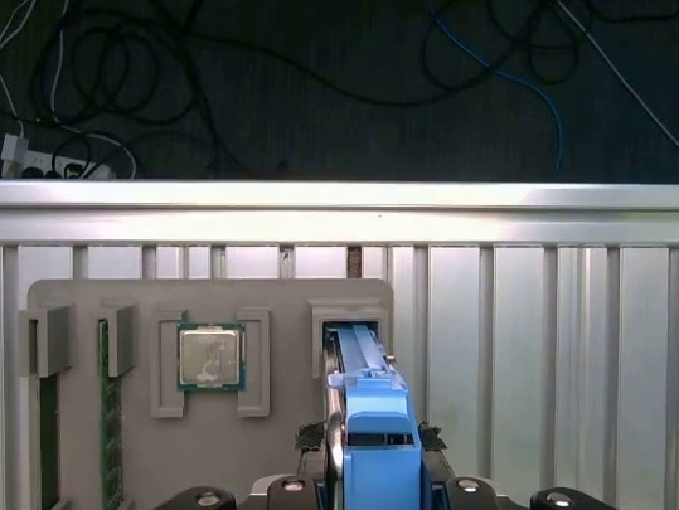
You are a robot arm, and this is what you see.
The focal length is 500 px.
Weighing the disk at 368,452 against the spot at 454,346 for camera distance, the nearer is the disk at 368,452.
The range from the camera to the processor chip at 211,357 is 11 inches.
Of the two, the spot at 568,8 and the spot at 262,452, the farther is the spot at 568,8.
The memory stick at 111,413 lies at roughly 10 inches from the camera.
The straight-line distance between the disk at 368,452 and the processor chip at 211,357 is 6 inches.
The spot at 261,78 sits 43 inches from the camera.
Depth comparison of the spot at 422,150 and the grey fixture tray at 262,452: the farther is the spot at 422,150.
